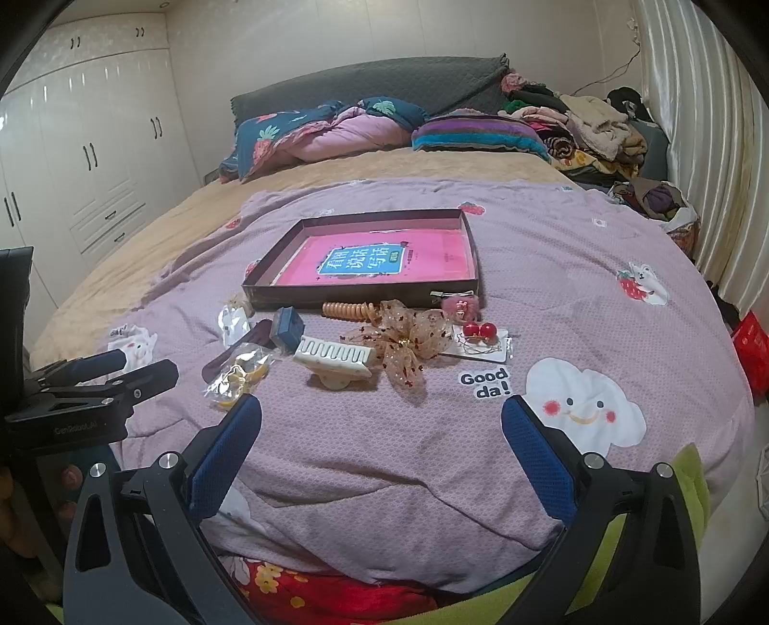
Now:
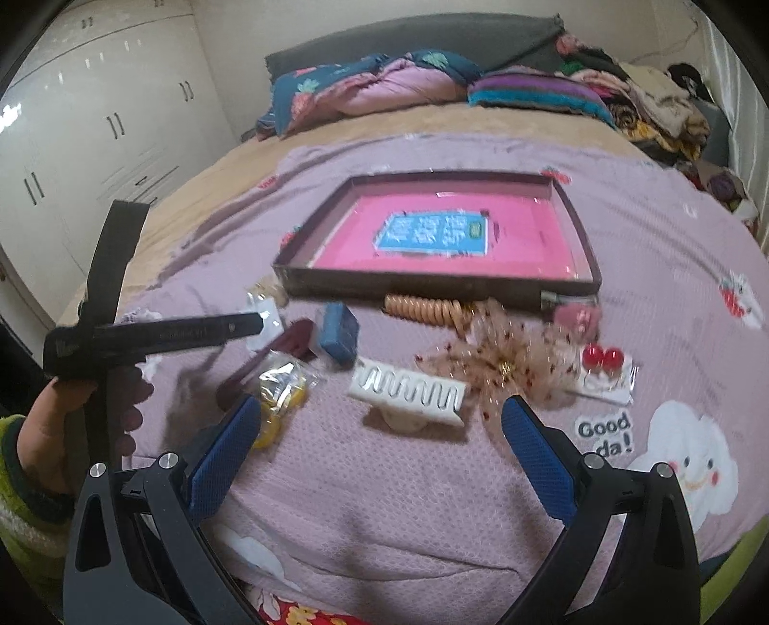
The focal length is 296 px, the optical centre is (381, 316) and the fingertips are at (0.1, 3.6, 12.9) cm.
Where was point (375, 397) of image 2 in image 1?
[311, 358]
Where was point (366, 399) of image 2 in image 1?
[306, 361]
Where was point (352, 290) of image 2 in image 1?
[300, 302]
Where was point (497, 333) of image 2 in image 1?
[395, 318]
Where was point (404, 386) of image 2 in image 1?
[330, 351]
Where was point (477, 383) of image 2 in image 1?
[381, 350]
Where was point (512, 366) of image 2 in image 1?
[408, 340]
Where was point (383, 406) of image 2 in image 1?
[318, 368]
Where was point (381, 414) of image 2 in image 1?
[319, 378]
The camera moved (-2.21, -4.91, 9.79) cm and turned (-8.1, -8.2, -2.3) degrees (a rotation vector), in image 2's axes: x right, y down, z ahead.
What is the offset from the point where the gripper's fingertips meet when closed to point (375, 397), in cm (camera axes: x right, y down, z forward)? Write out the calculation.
Match in image 1: (311, 358)
Lens distortion: small
Without the rotation = (311, 358) rotated by (8.1, 8.2, 2.3) degrees = (354, 313)
Shift in y = 313 - 397 = -84 px
Pixels from centre = 313 - 316 = -3 px
Depth = (focal length · move down - pixels from centre · move ahead) / shift = (296 · (-4.91) - (-3) · 9.79) / (-84) = (-1453.36 - (-29.37)) / (-84) = -1423.99 / (-84) = 17.0 cm
Right of the camera ≈ -0.4 cm
Down from the camera ≈ 4.8 cm
Offset = (right, down, depth) - fingertips = (-0.4, 4.8, 17.0) - (0.1, 3.6, 12.9) = (-0.5, 1.2, 4.1) cm
Is that point where the fingertips would close? no
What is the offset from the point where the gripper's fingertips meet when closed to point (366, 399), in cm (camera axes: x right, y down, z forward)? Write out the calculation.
Match in image 1: (306, 361)
Lens distortion: small
Without the rotation = (306, 361) rotated by (8.1, 8.2, 2.3) degrees = (350, 316)
Shift in y = 316 - 399 = -83 px
Pixels from centre = 316 - 316 = 0 px
Depth = (focal length · move down - pixels from centre · move ahead) / shift = (296 · (-4.91) - 0 · 9.79) / (-83) = (-1453.36 - 0) / (-83) = -1453.36 / (-83) = 17.5 cm
Right of the camera ≈ -0.9 cm
Down from the camera ≈ 5.1 cm
Offset = (right, down, depth) - fingertips = (-0.9, 5.1, 17.5) - (0.1, 3.6, 12.9) = (-1.0, 1.5, 4.6) cm
Is that point where the fingertips would close? no
